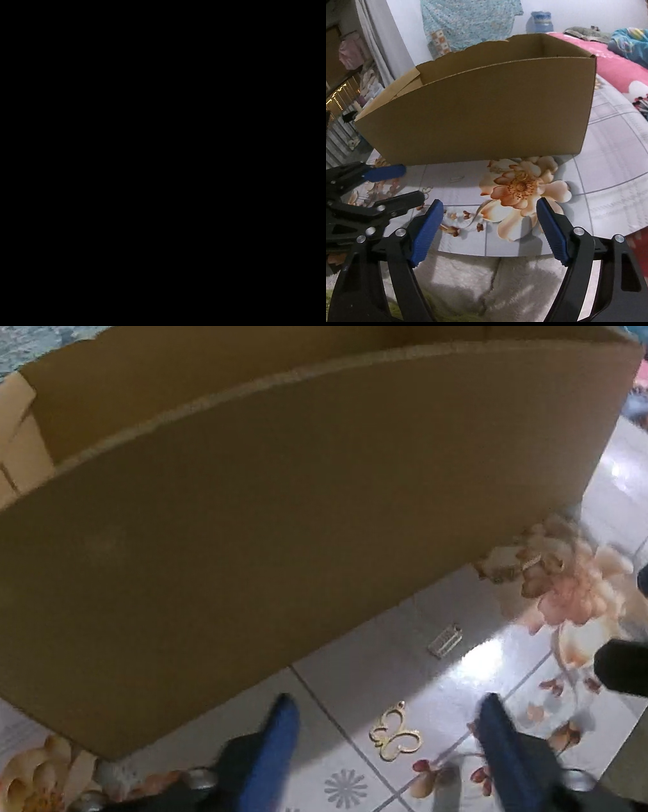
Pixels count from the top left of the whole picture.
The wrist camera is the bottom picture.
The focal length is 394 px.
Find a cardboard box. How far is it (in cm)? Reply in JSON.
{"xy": [267, 537], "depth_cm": 9.5}
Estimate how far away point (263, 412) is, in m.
0.067
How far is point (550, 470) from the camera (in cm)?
16.7
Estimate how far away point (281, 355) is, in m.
0.248
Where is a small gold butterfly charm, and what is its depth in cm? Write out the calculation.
Location: (396, 731)
Edge pixels: (382, 713), (405, 754)
Apparent size = √((405 - 382)² + (754 - 713)²) = 47 px
Real size ≈ 1.8 cm
Depth = focal length × real size / apparent size = 394 × 1.8 / 47 = 15.1 cm
